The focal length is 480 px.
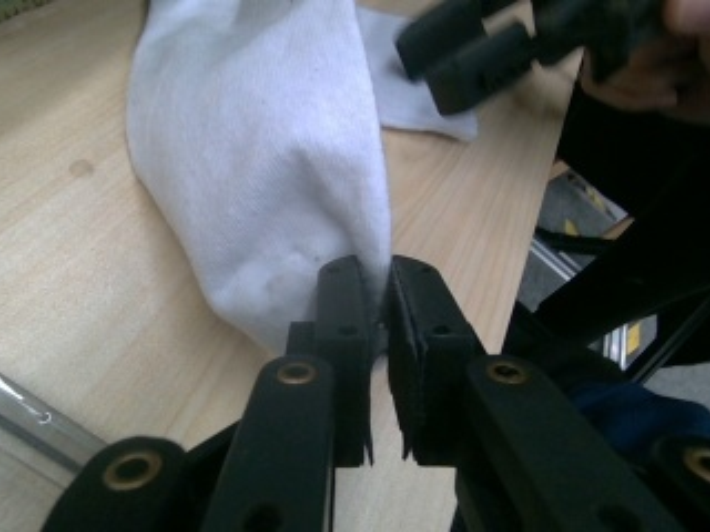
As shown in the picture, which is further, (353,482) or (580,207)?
(580,207)

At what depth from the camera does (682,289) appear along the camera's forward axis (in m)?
0.403

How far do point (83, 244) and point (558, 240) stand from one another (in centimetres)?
137.9

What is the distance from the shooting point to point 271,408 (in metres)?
0.063

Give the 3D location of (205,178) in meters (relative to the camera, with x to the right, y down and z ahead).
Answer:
(-0.036, -0.021, 0.113)

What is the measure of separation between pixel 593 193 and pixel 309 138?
175.1cm

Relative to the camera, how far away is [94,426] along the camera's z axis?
11.0 centimetres

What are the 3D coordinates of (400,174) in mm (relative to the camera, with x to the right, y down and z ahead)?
(19, -39, 203)

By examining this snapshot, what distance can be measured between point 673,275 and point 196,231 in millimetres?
406

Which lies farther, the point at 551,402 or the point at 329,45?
the point at 329,45

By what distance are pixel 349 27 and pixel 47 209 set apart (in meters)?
0.091

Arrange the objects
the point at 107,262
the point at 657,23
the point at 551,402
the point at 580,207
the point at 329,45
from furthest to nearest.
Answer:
1. the point at 580,207
2. the point at 657,23
3. the point at 107,262
4. the point at 329,45
5. the point at 551,402

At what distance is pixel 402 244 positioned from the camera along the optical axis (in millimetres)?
187

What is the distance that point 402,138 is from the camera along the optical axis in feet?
0.701

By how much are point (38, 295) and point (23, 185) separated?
0.032 metres

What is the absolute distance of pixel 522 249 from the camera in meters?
0.225

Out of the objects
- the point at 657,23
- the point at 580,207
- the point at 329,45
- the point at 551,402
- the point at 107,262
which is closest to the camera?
the point at 551,402

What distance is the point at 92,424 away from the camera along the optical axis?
0.110 metres

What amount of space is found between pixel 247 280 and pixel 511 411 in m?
0.071

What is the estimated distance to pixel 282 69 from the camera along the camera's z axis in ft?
0.350

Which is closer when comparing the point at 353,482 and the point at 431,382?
the point at 431,382

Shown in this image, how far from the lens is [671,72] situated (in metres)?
0.207

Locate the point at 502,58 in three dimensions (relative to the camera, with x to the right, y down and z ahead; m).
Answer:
(0.056, -0.079, 0.185)
